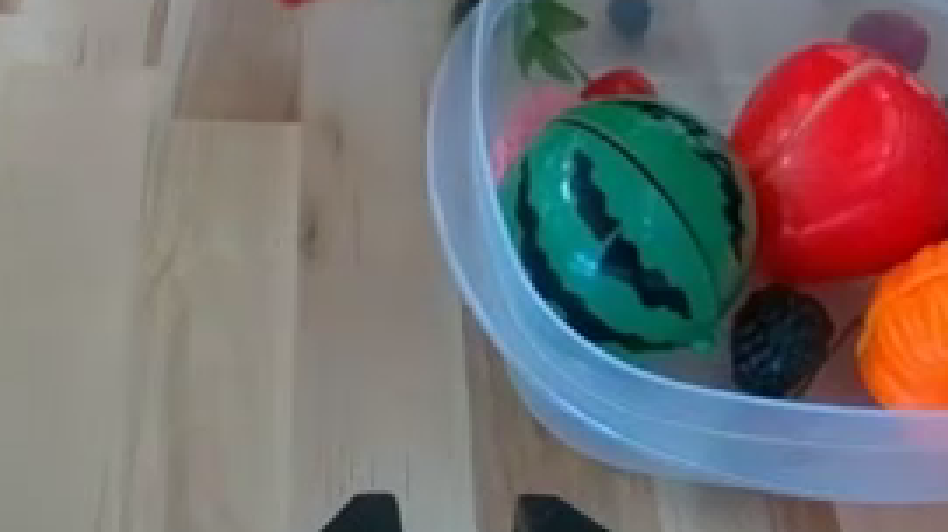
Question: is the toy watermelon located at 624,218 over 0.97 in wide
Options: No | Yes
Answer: Yes

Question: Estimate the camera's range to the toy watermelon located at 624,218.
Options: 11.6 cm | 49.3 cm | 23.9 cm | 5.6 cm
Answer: 23.9 cm

